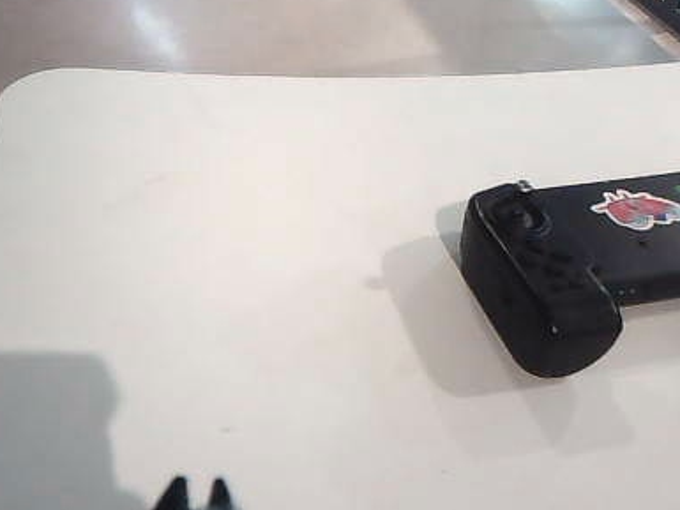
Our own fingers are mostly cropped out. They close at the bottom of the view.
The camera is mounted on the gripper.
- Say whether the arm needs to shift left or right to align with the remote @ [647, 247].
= right
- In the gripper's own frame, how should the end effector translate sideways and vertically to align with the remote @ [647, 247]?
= right by 7.9 in, down by 5.9 in
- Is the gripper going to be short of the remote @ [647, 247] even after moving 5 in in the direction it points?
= yes
